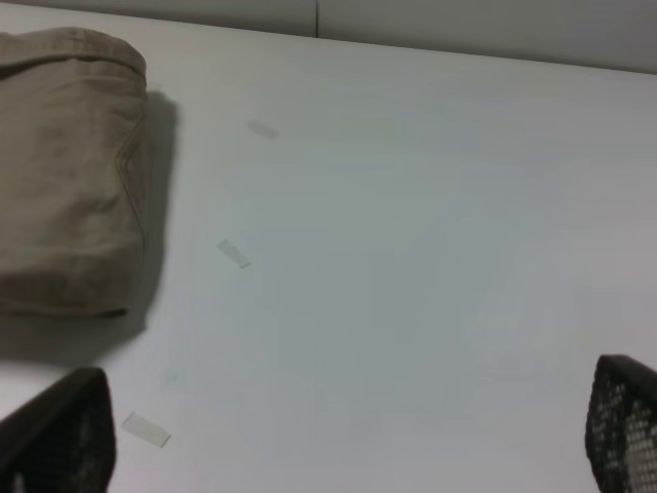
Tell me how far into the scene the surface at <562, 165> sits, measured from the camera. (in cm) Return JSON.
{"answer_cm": 54.8}
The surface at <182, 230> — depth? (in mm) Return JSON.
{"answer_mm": 471}
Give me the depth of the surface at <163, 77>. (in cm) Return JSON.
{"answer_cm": 60.5}
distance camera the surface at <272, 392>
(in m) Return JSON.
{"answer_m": 0.388}
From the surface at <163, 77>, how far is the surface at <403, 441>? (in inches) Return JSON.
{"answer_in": 16.5}
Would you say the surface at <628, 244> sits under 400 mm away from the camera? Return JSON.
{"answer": false}
